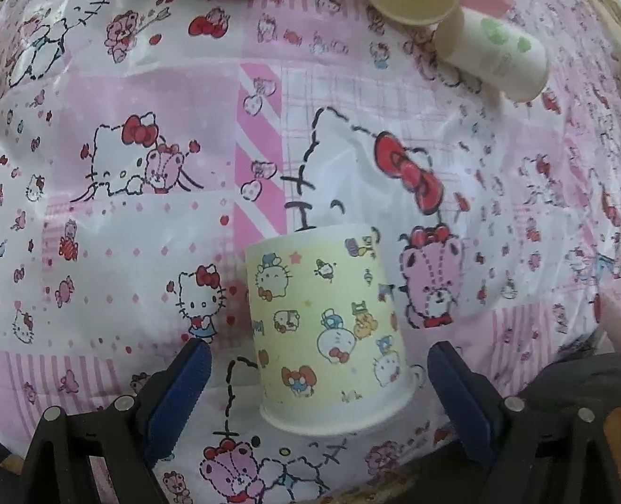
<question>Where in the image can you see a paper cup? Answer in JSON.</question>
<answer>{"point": [329, 334]}</answer>
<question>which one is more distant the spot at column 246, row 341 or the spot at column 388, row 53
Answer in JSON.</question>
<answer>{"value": "spot at column 388, row 53"}</answer>
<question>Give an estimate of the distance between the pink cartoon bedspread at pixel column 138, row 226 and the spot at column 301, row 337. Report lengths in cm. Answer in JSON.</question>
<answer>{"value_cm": 10.1}</answer>
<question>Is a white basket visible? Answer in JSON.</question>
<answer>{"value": false}</answer>
